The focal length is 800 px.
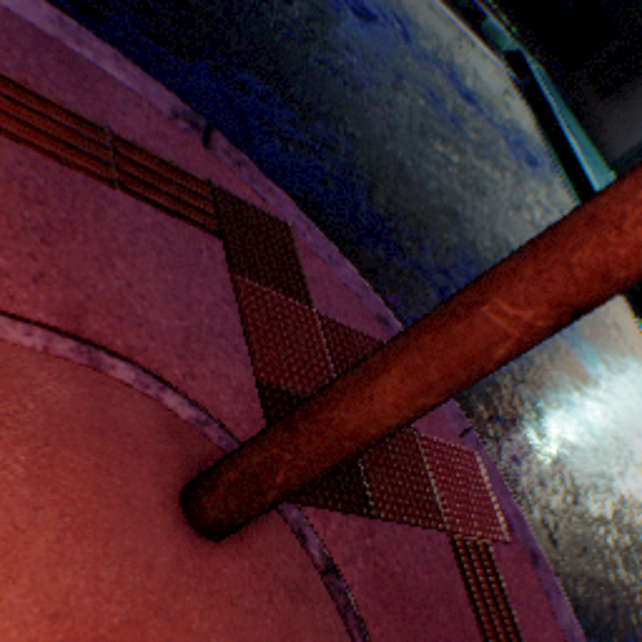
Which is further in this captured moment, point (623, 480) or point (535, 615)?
point (623, 480)

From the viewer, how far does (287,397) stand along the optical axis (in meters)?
3.00

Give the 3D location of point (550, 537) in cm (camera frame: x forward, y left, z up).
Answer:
(458, -134, -128)

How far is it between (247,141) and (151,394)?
236cm

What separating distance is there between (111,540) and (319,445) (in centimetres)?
61

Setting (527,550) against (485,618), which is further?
(527,550)

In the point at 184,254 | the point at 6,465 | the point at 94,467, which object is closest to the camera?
the point at 6,465

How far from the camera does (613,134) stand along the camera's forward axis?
42.6 ft

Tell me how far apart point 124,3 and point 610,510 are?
4391 mm

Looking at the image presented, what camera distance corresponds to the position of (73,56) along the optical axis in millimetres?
3273

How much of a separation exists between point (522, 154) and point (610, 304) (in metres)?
2.08

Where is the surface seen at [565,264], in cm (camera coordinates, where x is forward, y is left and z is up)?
(170, -50, 10)

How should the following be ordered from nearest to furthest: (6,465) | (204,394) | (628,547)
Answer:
(6,465) → (204,394) → (628,547)

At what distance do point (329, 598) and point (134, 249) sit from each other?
1370mm

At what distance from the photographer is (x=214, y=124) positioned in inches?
171

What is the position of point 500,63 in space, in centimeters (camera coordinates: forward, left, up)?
(1198, -248, 347)

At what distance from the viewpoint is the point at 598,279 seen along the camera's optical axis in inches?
66.4

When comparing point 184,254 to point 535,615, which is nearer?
point 184,254

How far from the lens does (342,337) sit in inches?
141

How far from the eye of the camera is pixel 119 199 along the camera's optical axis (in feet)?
9.67

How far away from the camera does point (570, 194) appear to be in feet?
35.1

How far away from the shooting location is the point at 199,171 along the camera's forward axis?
3493mm

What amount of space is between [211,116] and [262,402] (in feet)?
6.71
